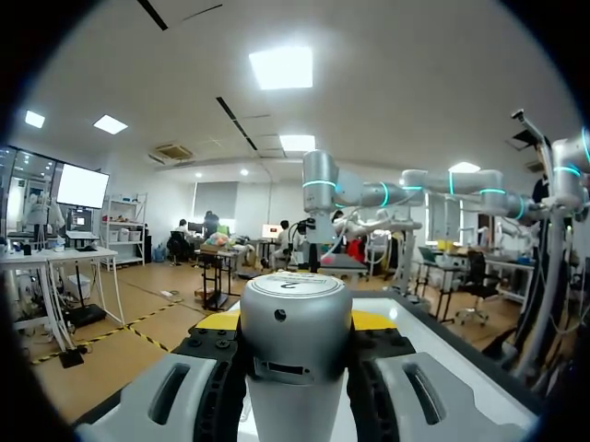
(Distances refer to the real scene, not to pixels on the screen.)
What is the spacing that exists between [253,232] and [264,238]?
1.023ft

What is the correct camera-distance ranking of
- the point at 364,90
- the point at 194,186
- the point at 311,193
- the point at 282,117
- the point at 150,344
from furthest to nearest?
the point at 194,186 > the point at 282,117 > the point at 364,90 > the point at 150,344 > the point at 311,193

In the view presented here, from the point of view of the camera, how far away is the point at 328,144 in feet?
10.961

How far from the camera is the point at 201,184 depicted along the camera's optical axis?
5.066 meters

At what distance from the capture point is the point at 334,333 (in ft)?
0.232

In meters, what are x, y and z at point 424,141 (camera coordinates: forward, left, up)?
(2.586, -2.127, 1.478)

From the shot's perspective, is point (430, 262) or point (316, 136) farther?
point (316, 136)

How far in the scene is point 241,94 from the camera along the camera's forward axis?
1.885 meters

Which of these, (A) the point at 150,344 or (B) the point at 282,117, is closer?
(A) the point at 150,344

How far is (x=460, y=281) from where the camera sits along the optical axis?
116.46 inches

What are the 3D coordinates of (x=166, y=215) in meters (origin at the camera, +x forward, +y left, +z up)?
(4.593, 3.764, 0.367)

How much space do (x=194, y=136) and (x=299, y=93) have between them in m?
2.080

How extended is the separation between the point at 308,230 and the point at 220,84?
85.85 inches

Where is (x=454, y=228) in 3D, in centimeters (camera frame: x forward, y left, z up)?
(393.1, -403.3, -2.2)

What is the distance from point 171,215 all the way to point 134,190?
4.852 feet

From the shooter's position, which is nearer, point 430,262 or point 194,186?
point 430,262

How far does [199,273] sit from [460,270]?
4.583 meters

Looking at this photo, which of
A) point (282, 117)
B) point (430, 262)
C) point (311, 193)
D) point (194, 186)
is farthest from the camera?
point (194, 186)

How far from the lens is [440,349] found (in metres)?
0.298

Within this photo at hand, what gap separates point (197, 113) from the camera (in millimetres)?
2167

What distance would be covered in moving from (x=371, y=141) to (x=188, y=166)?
410.9 cm

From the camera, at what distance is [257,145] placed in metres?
3.443

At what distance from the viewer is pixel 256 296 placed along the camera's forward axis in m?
0.074
